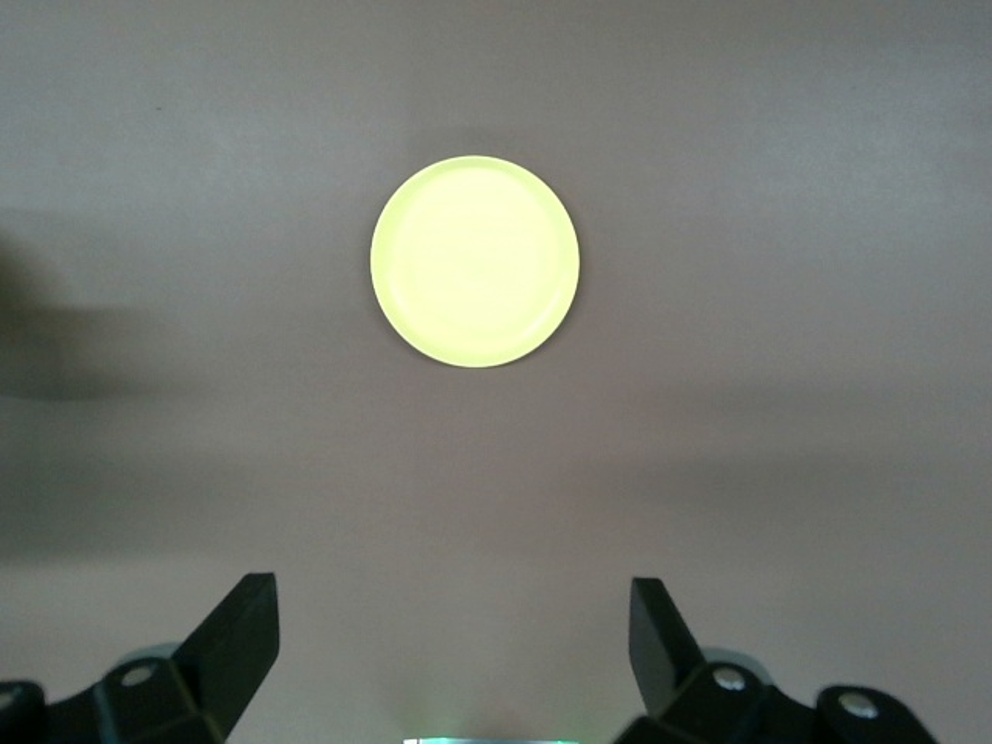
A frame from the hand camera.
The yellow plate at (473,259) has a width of 18.5cm.
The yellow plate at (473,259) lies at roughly 54.0cm from the camera.
